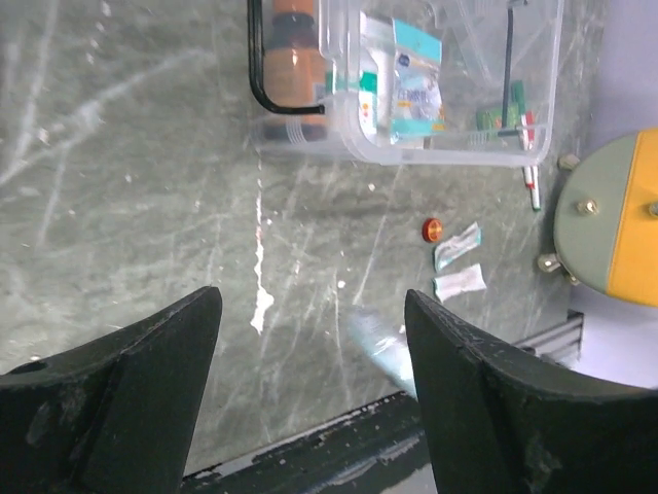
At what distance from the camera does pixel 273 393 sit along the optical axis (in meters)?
0.34

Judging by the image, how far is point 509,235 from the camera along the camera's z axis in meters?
0.54

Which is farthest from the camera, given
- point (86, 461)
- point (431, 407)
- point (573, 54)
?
point (573, 54)

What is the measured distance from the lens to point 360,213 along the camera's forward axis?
1.229 feet

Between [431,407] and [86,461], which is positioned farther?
[431,407]

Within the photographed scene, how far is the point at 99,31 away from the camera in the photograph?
23.2cm

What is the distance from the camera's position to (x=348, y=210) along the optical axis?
36.5 cm

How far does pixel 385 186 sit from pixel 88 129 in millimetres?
248

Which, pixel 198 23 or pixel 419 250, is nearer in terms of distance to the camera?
pixel 198 23

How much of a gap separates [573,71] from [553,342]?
0.43 meters

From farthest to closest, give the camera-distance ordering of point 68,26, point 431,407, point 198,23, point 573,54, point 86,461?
point 573,54 → point 198,23 → point 68,26 → point 431,407 → point 86,461

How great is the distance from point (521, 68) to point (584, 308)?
563 mm

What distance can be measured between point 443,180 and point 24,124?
0.37 meters

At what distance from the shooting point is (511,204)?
0.53 metres

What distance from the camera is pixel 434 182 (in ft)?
1.42

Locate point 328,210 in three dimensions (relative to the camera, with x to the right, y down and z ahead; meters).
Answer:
(0.001, -0.034, 0.352)

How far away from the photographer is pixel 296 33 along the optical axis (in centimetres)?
26.4

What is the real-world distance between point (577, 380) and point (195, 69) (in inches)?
10.94

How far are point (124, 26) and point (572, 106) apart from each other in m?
0.61

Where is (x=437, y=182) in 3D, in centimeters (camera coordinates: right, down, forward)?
(11.8, -7.2, 43.4)

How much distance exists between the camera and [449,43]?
1.363 feet

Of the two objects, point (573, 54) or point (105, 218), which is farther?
point (573, 54)

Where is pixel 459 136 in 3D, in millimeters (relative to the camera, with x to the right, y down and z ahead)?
(145, -125, 443)
